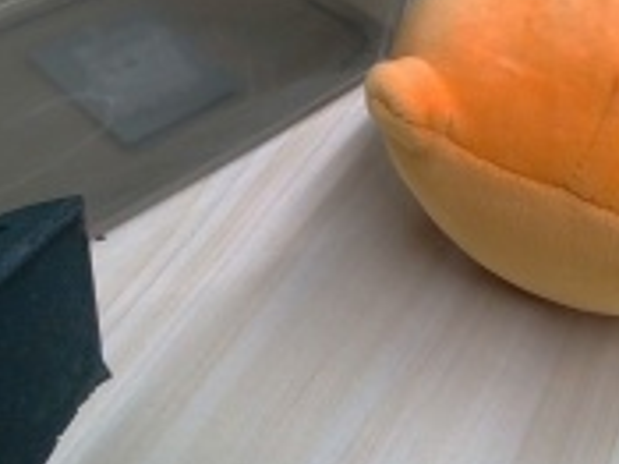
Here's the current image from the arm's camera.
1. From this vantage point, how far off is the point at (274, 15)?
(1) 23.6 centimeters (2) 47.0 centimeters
(1) 23.6 centimeters
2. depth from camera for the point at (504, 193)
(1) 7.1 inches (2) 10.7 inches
(1) 7.1 inches
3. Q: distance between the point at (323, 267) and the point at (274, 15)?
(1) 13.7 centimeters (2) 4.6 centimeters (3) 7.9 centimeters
(3) 7.9 centimeters
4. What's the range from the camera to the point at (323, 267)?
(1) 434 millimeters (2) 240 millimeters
(2) 240 millimeters
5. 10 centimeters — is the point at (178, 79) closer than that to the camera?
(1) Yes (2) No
(2) No
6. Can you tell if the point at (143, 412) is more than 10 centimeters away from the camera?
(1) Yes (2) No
(1) Yes
